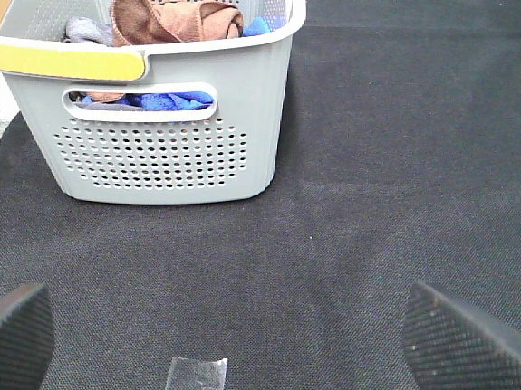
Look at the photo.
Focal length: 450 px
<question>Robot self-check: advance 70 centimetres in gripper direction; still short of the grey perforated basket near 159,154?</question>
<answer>No</answer>
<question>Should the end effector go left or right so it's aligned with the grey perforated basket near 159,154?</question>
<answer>Measured against the claw, the grey perforated basket near 159,154 lies left.</answer>
